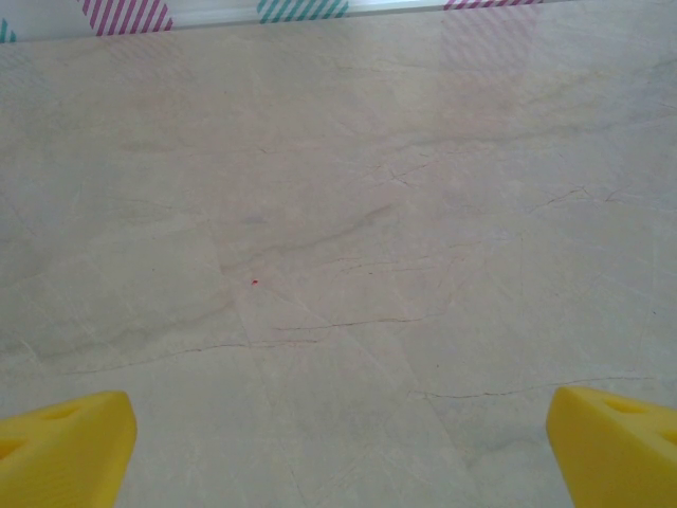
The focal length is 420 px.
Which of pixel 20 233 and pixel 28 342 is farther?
pixel 20 233

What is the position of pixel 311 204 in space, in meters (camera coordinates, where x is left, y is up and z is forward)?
(0.012, 0.028, 0.233)

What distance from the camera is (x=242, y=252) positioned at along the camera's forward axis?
0.217m

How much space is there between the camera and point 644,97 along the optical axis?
261 mm

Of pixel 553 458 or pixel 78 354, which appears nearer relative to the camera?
pixel 553 458

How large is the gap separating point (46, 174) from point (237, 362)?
210mm

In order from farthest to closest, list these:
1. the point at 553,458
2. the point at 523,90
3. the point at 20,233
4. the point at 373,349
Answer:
1. the point at 523,90
2. the point at 20,233
3. the point at 373,349
4. the point at 553,458

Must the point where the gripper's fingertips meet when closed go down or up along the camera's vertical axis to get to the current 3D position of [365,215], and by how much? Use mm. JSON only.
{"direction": "up", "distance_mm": 57}

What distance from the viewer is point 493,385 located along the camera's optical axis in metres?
0.161

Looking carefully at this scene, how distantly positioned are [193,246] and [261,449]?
0.374ft

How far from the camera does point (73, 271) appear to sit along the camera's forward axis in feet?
0.724

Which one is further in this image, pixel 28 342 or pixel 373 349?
pixel 28 342

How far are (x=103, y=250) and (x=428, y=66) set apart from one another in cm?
25.8

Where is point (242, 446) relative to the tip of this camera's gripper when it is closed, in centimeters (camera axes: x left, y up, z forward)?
(3.6, -3.7, 6.4)

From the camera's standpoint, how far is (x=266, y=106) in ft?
0.989

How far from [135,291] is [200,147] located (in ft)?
0.378

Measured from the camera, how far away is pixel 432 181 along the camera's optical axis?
0.234 m

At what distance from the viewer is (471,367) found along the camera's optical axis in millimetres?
166

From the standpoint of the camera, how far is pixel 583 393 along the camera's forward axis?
0.273 ft

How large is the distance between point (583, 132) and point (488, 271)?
0.407ft

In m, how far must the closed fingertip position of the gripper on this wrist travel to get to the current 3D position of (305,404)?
0.076

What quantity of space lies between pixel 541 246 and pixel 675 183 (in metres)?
0.086

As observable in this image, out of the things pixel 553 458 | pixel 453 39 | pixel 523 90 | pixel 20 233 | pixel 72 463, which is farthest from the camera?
pixel 453 39

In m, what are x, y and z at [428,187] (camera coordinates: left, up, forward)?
(-0.053, 0.038, 0.231)

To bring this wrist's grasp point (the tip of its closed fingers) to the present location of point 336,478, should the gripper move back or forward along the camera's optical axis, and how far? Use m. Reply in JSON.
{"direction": "forward", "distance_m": 0.054}

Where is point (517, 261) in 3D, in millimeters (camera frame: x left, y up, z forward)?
(-87, -3, 194)

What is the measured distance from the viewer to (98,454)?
82mm
